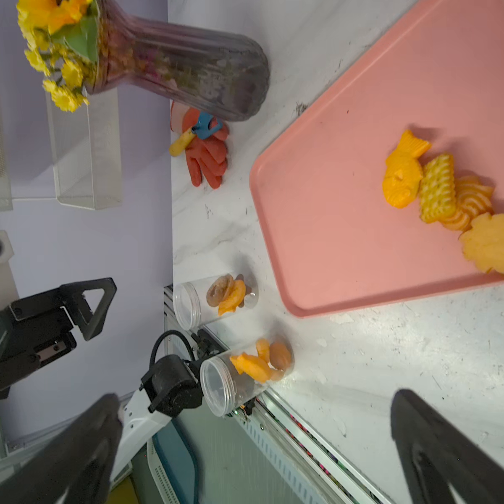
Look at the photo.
To centre the pink tray located at (450, 79) in the shot, which way should the camera pan, left or right?
(A) right
(B) left
A
Using screen coordinates where y increases downward, is the dy needed to move a cursor from the jar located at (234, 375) to the orange glove negative or positive?
(A) negative
(B) positive
A
